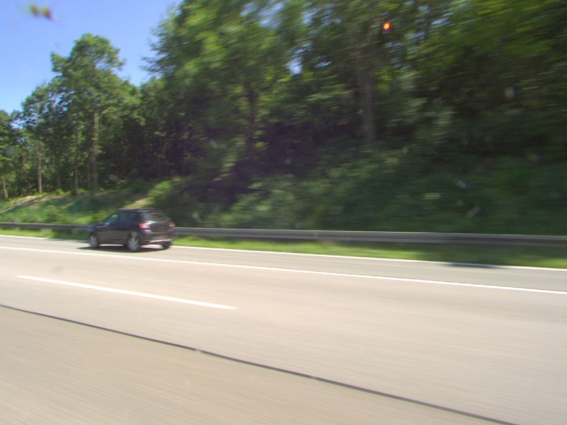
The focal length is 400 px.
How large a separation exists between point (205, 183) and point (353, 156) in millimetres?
10008

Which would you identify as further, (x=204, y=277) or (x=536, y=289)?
(x=204, y=277)

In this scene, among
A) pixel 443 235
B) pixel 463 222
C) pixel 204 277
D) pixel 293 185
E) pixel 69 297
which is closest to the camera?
pixel 69 297

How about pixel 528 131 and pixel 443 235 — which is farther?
pixel 528 131

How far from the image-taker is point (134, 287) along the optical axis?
8007mm

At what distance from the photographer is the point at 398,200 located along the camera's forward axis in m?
17.9

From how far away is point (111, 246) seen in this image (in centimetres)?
1525

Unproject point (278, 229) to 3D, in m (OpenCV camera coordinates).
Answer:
(-0.27, 0.76, 18.59)

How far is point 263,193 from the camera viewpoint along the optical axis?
2174 cm

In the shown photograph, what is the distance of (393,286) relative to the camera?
27.2ft

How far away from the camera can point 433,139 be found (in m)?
19.9

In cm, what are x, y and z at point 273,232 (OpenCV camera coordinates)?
(-40, 75, 1546)

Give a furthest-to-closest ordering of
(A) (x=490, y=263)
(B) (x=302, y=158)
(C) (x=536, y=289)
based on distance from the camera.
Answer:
1. (B) (x=302, y=158)
2. (A) (x=490, y=263)
3. (C) (x=536, y=289)

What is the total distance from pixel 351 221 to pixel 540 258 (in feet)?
22.1

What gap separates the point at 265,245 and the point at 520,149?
41.8ft

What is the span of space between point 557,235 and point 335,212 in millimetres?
8139

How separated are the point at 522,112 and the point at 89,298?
21566 millimetres

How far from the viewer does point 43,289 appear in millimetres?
7724

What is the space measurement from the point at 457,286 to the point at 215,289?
4896mm

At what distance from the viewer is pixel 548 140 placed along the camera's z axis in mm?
18271

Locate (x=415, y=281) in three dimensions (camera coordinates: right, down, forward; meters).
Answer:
(2.86, 1.45, 8.92)

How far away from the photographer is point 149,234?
545 inches

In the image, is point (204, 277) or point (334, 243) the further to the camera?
point (334, 243)
